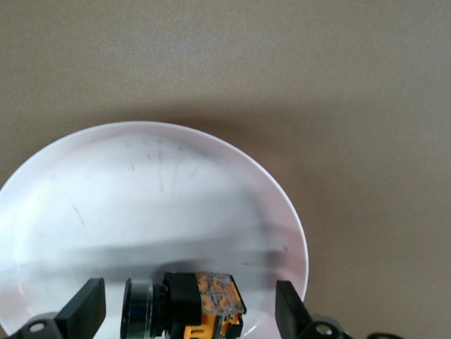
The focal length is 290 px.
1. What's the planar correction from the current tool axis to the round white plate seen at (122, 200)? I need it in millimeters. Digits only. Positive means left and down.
(+41, -47)
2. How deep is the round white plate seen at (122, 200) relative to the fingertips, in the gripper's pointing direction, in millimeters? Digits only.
12
